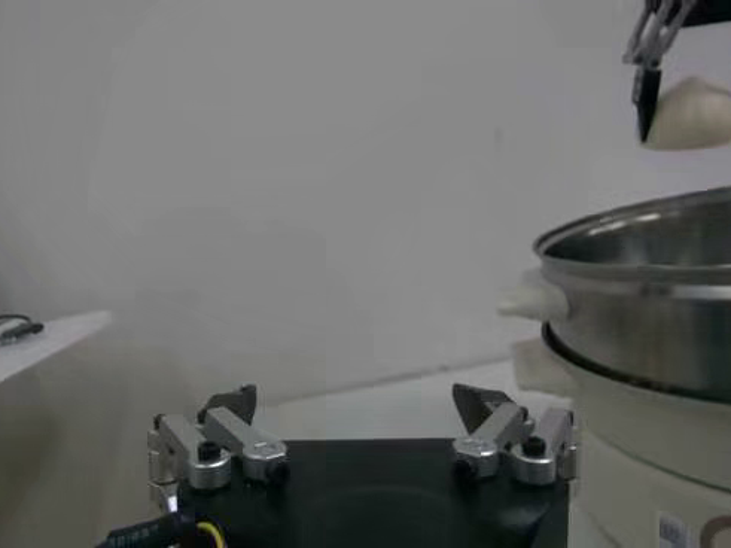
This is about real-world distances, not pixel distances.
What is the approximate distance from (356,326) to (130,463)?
0.462 meters

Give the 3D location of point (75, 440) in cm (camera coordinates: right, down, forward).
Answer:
(-50.0, 28.6, 79.9)

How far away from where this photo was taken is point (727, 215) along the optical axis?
0.466 meters

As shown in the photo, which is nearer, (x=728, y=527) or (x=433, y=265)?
(x=728, y=527)

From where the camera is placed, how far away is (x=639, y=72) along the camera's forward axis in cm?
42.6

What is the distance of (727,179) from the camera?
27.67 inches

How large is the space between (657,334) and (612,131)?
1.657 ft

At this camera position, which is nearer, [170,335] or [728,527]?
[728,527]

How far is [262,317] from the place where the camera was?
0.755m

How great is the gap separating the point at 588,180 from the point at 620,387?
0.476 meters

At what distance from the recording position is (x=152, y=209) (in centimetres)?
73.0

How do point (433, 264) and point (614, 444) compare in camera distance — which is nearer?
point (614, 444)

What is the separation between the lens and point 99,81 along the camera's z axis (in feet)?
2.298

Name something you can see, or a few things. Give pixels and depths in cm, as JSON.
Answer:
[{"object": "steamer", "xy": [684, 300], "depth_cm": 26.4}]

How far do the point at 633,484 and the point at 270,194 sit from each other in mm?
567

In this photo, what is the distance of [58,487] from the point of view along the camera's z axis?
2.674 feet

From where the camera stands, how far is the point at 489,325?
74.8cm

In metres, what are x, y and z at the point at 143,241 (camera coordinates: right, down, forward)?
(-0.346, -0.050, 0.739)
